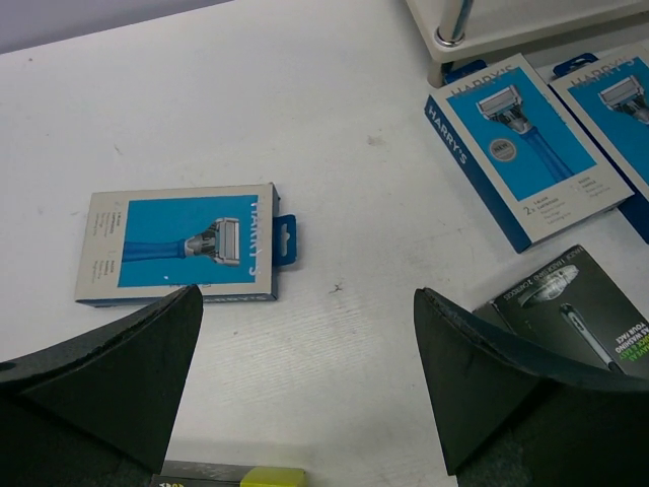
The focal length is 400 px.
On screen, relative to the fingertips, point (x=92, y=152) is higher.
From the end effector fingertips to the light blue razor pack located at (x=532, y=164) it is 33.0 centimetres.
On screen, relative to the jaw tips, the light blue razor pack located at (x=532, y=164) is higher.
